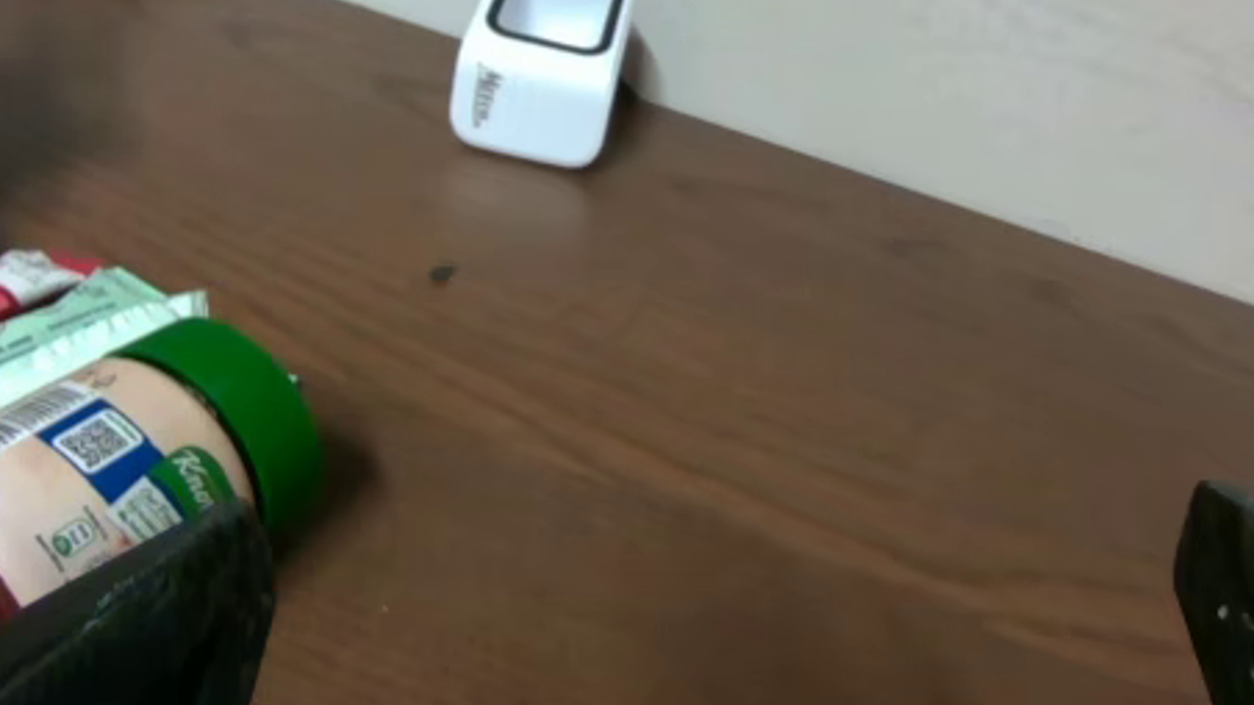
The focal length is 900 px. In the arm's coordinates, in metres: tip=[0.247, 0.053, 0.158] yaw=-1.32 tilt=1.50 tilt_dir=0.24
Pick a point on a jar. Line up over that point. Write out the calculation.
Jar: at (170, 431)
Spot straight below the gripper: below the picture
Gap right in the picture ≈ -0.115 m
Gap up in the picture ≈ 0.104 m
Picture right, in the arm's axes = (cos(yaw), sin(yaw)) = (cos(-1.32), sin(-1.32)) = (0.248, -0.969)
Picture up, in the arm's axes = (-sin(yaw), cos(yaw)) = (0.969, 0.248)
Move = gap right · picture right + gap up · picture up = -0.115 · (0.248, -0.969) + 0.104 · (0.969, 0.248) = (0.072, 0.137) m
Target = tip + move = (0.247, 0.053) + (0.072, 0.137) = (0.319, 0.190) m
Distance to move = √(0.072² + 0.137²) = 0.155 m
Lined up before the move (within 0.02 m)? 0.155 ≥ 0.02, so no
